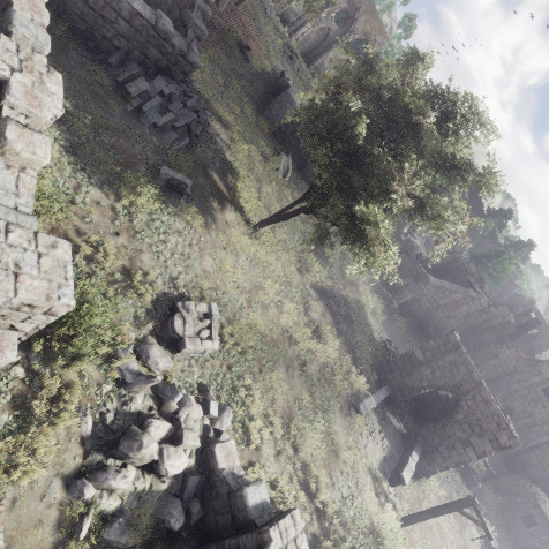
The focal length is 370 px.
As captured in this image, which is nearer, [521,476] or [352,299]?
[352,299]

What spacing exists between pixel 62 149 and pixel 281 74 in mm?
25936

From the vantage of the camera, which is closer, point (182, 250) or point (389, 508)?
point (182, 250)

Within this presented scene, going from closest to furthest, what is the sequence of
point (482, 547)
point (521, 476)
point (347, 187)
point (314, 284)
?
point (347, 187)
point (314, 284)
point (482, 547)
point (521, 476)

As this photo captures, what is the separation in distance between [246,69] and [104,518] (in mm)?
25243

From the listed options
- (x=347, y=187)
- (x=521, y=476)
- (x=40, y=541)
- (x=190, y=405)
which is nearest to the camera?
(x=40, y=541)

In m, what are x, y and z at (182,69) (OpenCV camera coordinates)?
(-3.44, -7.77, 13.54)

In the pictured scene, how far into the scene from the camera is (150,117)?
1299 cm

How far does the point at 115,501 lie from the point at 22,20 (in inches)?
400

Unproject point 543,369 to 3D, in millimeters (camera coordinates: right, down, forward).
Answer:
(25307, 8789, 34427)

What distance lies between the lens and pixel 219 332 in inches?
457

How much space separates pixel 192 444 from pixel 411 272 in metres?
30.5

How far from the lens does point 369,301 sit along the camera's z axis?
26.5 m

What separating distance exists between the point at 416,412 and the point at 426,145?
19884 mm

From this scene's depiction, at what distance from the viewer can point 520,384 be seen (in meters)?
35.1

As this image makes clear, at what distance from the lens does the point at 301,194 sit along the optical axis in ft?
80.8

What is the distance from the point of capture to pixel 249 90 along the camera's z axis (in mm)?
23034

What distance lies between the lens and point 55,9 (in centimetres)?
1072

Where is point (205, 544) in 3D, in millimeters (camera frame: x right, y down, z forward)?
(-1412, 5611, 8208)

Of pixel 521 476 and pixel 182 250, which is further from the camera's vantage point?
pixel 521 476

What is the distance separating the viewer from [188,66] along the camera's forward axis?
44.2 ft

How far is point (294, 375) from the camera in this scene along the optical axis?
14451 mm

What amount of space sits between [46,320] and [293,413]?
9.37 metres
